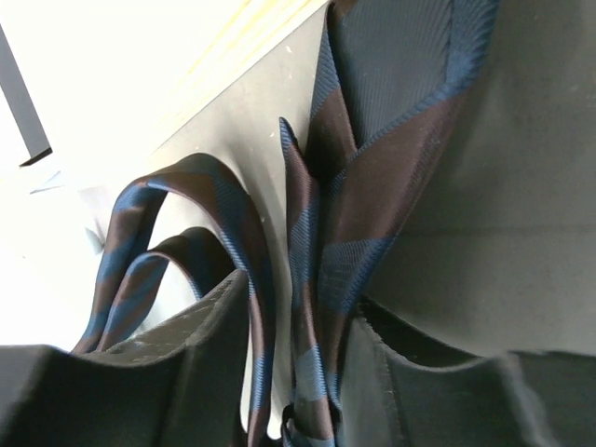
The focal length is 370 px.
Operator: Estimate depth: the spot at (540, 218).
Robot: 3.3 in
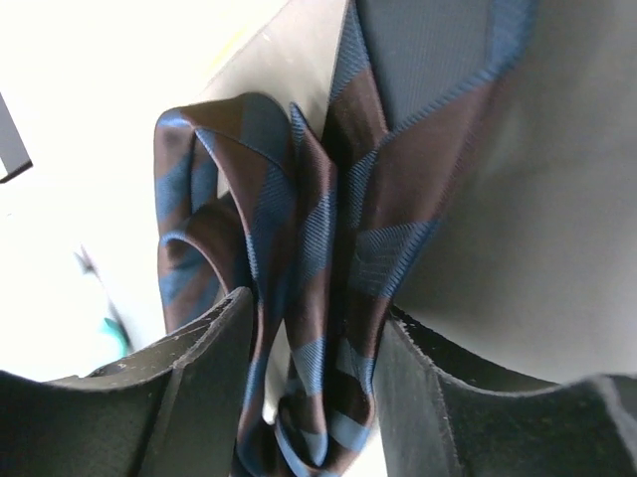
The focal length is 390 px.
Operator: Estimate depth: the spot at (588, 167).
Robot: 3.3 in
